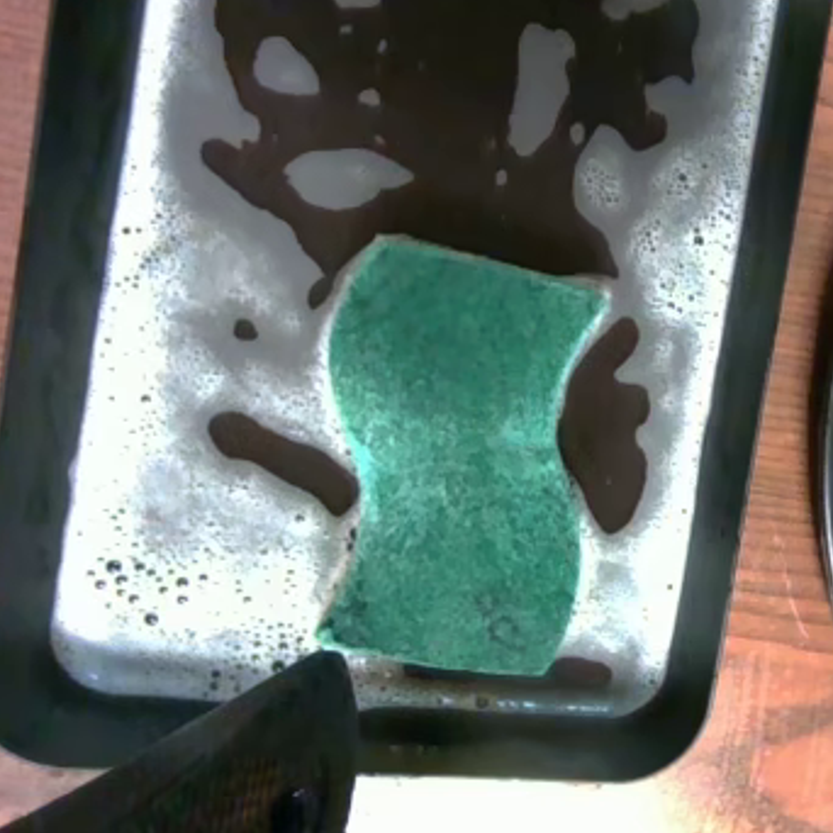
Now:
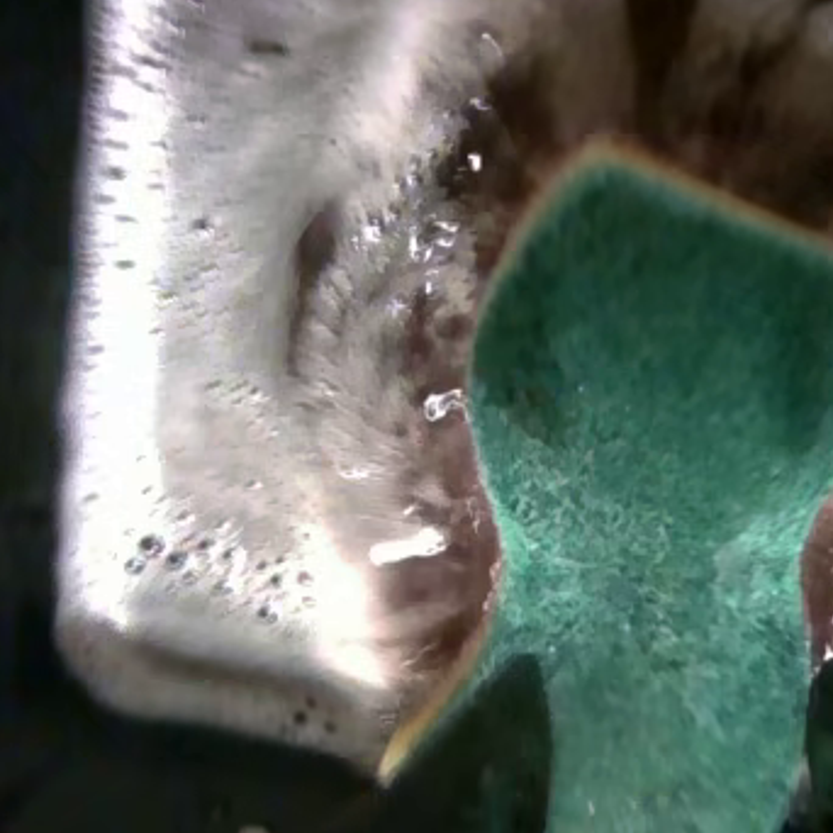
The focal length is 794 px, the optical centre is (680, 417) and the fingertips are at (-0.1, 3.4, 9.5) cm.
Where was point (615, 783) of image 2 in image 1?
[455, 593]
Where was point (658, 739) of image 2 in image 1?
[476, 558]
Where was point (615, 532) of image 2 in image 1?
[426, 438]
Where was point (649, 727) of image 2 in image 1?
[468, 552]
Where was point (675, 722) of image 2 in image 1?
[483, 545]
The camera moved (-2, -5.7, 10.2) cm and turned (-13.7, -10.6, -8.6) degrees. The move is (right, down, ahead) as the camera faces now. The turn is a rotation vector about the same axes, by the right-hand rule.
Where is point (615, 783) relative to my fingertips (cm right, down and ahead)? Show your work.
Same point in image 1: (455, 593)
Lens distortion: small
Without the rotation = (455, 593) rotated by (13.7, 10.6, 8.6) degrees = (602, 375)
Shift in y = 375 - 783 = -408 px
Pixels from centre = 375 - 417 = -42 px
Depth = (focal length · move down - pixels from centre · move ahead) / shift = (794 · (-5.7) - (-42) · 10.2) / (-408) = (-4525.8 - (-428.4)) / (-408) = -4097.4 / (-408) = 10.0 cm
Right of the camera = (x - centre x) · depth / focal length = (615 - 680) · 10.0 / 794 = -0.8 cm
Down from the camera = (y - centre y) · depth / focal length = (783 - 417) · 10.0 / 794 = 4.6 cm
From the fingertips = (right, down, depth) - fingertips = (-0.8, 4.6, 10.0) - (-0.1, 3.4, 9.5) = (-0.7, 1.2, 0.5) cm
Is that point where the fingertips would close? maybe
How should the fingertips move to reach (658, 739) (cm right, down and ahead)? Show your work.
Same point in image 1: (476, 558)
Lens distortion: small
Without the rotation = (476, 558) rotated by (13.7, 10.6, 8.6) degrees = (625, 345)
Shift in y = 345 - 739 = -394 px
Pixels from centre = 345 - 417 = -72 px
Depth = (focal length · move down - pixels from centre · move ahead) / shift = (794 · (-5.7) - (-72) · 10.2) / (-394) = (-4525.8 - (-734.4)) / (-394) = -3791.4 / (-394) = 9.6 cm
Right of the camera = (x - centre x) · depth / focal length = (658 - 680) · 9.6 / 794 = -0.3 cm
Down from the camera = (y - centre y) · depth / focal length = (739 - 417) · 9.6 / 794 = 3.9 cm
From the fingertips = (right, down, depth) - fingertips = (-0.3, 3.9, 9.6) - (-0.1, 3.4, 9.5) = (-0.2, 0.5, 0.1) cm
Is that point where the fingertips would close? yes
